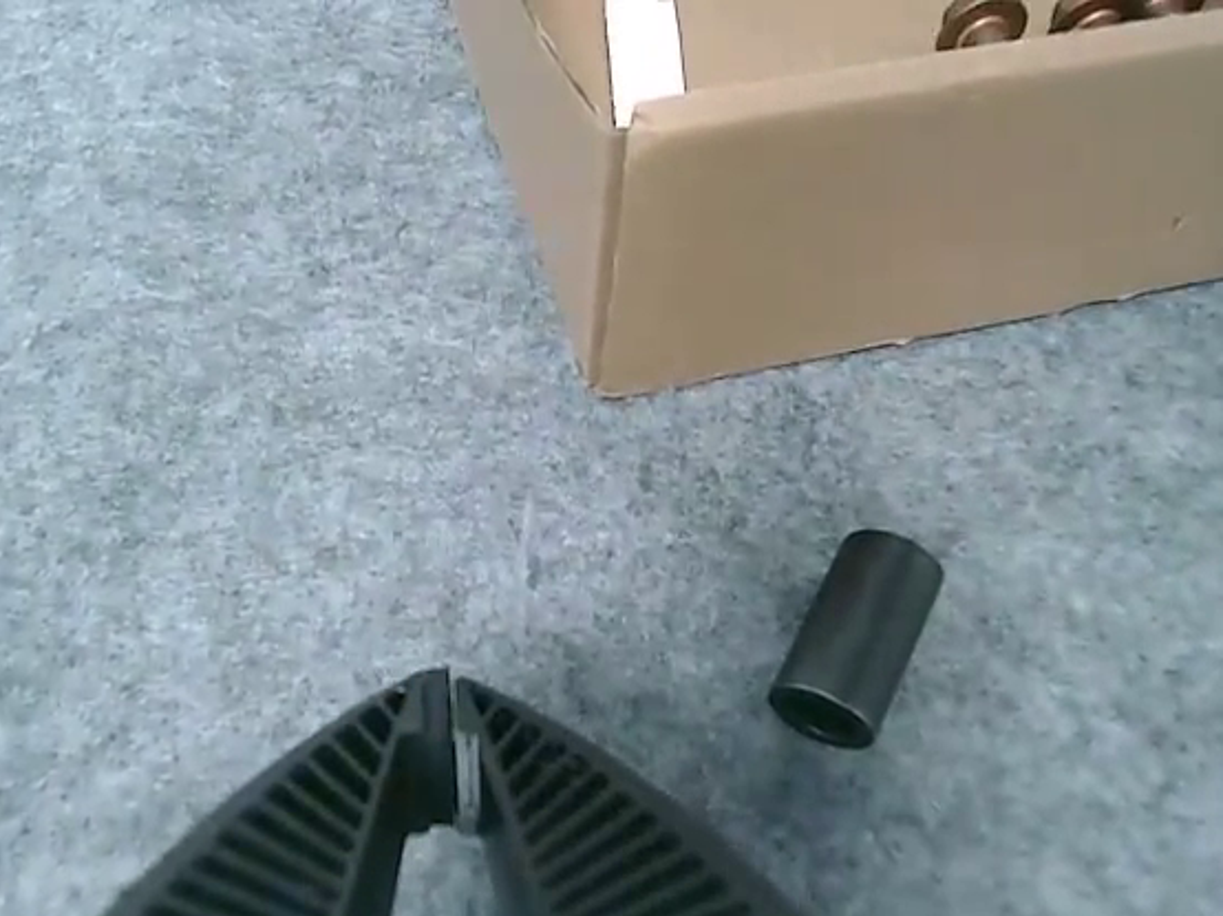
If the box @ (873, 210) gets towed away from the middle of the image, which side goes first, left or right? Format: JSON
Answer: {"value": "right"}
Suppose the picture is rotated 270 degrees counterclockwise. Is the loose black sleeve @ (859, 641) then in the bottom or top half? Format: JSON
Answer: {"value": "bottom"}
